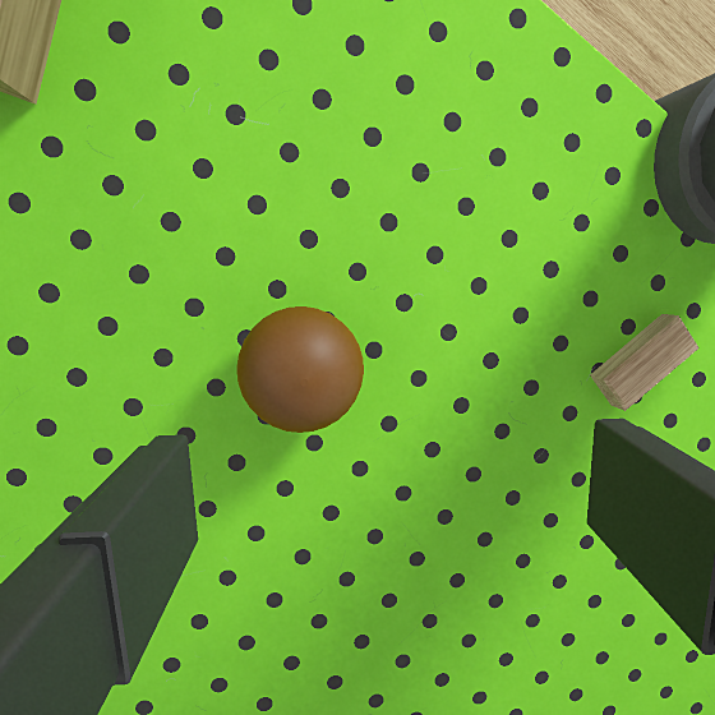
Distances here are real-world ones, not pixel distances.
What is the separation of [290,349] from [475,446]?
0.13 meters

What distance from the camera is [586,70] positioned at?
0.833 ft

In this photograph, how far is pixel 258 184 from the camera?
0.24 m

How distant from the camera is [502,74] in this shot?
24.8 cm

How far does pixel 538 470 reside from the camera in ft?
0.94

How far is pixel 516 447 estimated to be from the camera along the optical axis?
283 millimetres

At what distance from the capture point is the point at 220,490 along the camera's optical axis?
0.26 meters

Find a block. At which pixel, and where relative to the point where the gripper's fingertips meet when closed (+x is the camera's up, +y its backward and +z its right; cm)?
(645, 361), offset (2.4, -16.1, 14.6)

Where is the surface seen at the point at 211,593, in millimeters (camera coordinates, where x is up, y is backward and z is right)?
(-126, -269, -78)

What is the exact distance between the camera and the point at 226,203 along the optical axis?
0.781ft

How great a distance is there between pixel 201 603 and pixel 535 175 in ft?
0.94

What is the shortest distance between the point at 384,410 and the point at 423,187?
116 mm

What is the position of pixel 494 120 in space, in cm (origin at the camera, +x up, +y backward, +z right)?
(11.8, -25.1, 6.8)

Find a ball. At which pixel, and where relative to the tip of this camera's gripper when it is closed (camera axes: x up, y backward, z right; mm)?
(300, 369), offset (22, -92, -30)

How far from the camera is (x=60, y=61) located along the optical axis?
0.22 metres

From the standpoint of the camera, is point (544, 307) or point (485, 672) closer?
point (544, 307)

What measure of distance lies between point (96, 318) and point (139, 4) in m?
0.14

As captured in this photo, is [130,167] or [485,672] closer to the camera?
[130,167]

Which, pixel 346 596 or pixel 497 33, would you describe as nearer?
pixel 497 33
